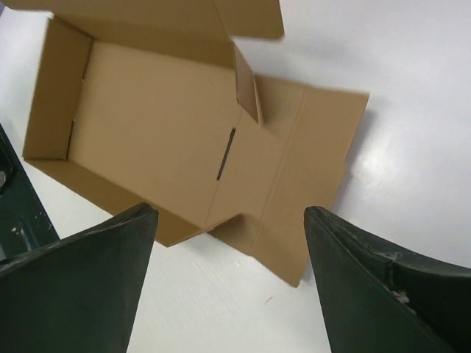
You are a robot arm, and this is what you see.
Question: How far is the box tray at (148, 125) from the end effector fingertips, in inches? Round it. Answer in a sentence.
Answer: Distance is 10 in.

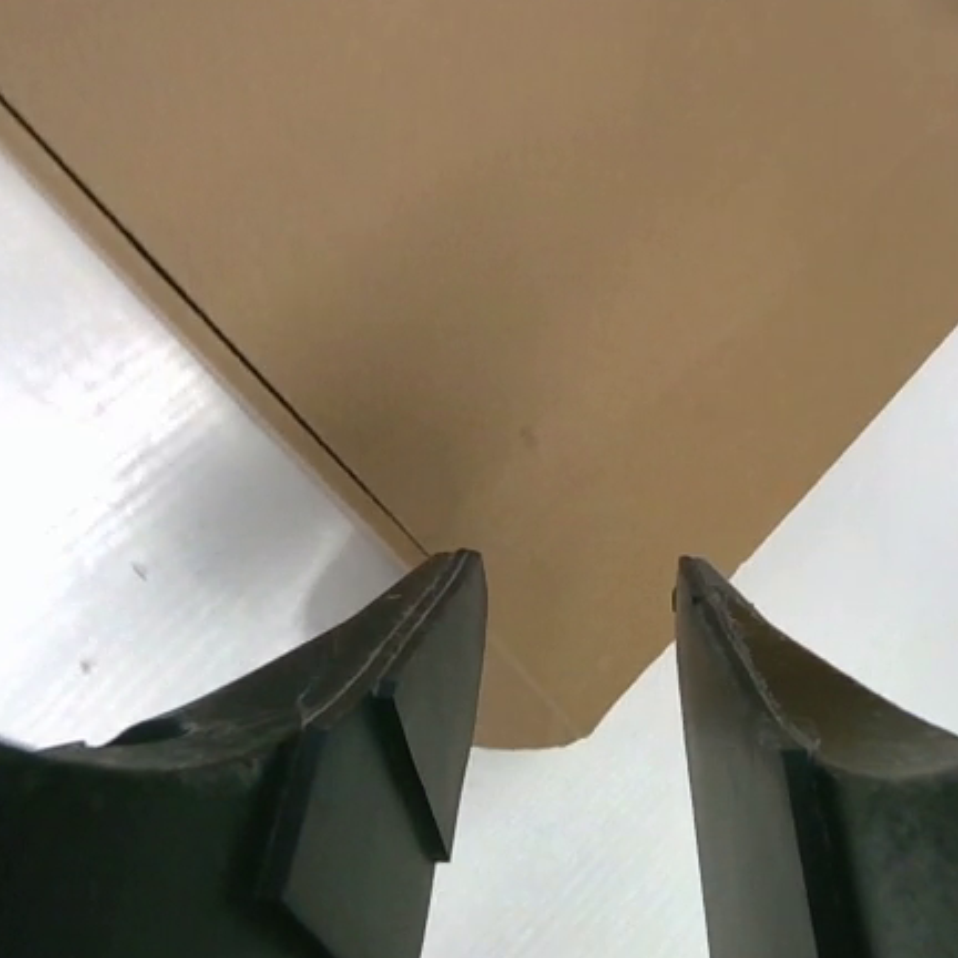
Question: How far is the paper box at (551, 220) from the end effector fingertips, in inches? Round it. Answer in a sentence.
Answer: Distance is 4 in.

